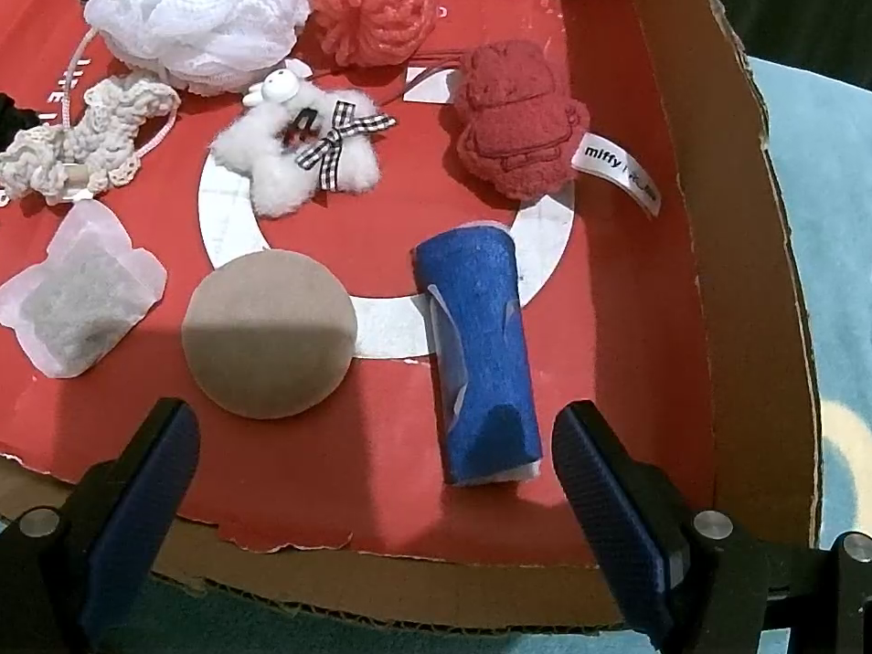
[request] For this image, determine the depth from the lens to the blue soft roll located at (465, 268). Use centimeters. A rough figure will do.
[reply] Around 16 centimeters
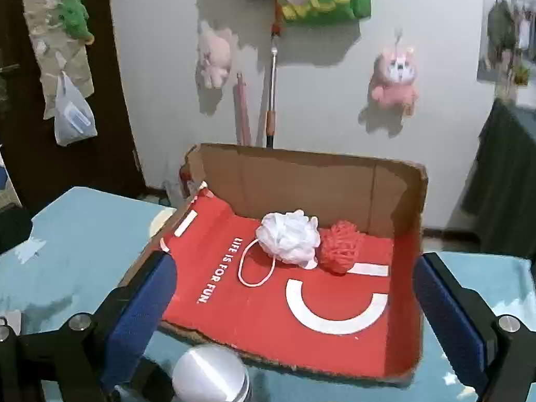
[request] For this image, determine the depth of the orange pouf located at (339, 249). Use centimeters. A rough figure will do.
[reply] Around 41 centimeters
